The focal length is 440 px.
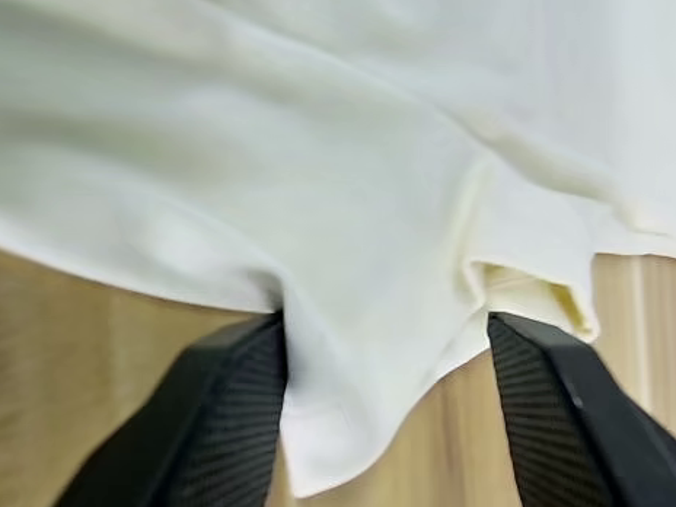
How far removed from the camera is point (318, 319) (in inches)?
3.69

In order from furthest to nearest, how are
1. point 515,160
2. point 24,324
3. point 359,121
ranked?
point 515,160, point 359,121, point 24,324

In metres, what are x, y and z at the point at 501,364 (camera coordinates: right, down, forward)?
(0.034, 0.023, 0.088)

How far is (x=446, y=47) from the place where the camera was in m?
0.131

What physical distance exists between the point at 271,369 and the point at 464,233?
6.8cm

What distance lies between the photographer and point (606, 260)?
0.597ft

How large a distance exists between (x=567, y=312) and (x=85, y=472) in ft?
0.483

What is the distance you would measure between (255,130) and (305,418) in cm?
6.2

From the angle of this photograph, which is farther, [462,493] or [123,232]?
[462,493]

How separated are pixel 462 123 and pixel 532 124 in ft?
0.113

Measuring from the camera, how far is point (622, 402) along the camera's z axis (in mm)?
61

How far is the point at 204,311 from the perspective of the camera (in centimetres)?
8.6

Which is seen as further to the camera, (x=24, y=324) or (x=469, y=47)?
(x=469, y=47)

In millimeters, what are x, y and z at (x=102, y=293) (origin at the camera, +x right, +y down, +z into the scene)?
(-43, 8, 82)

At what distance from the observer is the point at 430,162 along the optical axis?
119mm

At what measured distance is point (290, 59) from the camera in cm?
9.6

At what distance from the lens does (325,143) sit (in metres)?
0.102

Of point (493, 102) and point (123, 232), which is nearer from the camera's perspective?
point (123, 232)

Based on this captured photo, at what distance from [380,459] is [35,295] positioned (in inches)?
3.25

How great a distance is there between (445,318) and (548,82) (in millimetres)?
100

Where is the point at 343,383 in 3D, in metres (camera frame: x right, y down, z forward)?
(0.001, 0.029, 0.097)

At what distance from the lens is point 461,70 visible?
135 millimetres

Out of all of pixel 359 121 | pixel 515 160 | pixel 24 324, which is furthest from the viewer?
pixel 515 160
